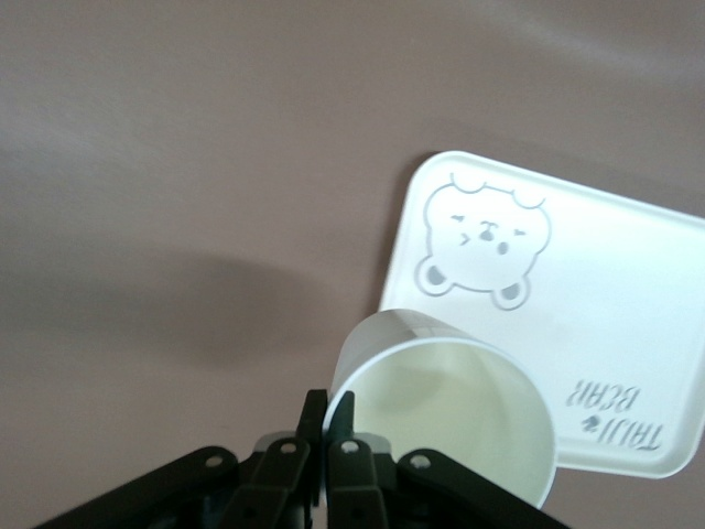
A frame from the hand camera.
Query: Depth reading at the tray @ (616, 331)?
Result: 0.343 m.
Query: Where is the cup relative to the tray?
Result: The cup is at the edge of the tray, partly covering one corner of it in this view.
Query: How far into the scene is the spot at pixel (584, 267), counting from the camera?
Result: 0.328 m.
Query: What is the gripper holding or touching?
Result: The rim of a white cup
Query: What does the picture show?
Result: A black gripper at the rim of a white cup, beside a white tray with a bear drawing, on a plain brownish surface.
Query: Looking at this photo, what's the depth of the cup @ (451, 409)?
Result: 0.201 m.
